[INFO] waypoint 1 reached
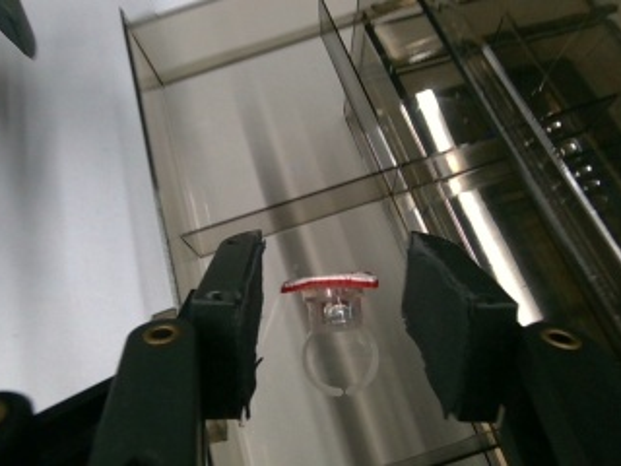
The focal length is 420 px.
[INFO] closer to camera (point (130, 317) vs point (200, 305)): point (200, 305)
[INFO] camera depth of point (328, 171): 21.9 centimeters
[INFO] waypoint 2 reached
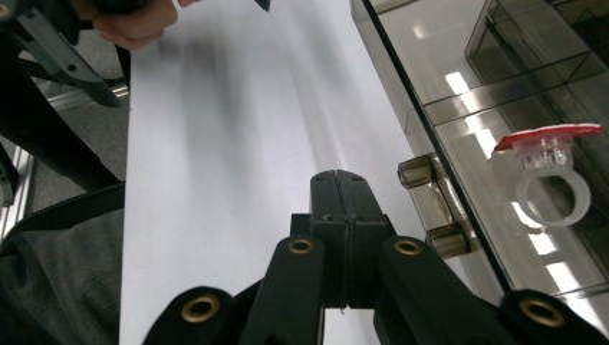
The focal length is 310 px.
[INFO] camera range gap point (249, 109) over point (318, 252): 16.8 centimeters
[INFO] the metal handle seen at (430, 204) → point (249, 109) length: 16.7 centimeters
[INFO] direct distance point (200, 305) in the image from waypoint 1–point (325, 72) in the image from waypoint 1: 20.6 centimeters
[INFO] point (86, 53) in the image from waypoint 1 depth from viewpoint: 25.3 centimeters
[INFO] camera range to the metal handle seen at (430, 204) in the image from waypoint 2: 10.2 centimeters
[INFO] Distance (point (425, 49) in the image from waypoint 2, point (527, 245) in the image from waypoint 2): 14.9 centimeters
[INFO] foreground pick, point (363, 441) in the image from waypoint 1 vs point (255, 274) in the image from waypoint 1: point (255, 274) in the image from waypoint 1
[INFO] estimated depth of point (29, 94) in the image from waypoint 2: 34.1 centimeters
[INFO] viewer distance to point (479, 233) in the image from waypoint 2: 8.6 centimeters
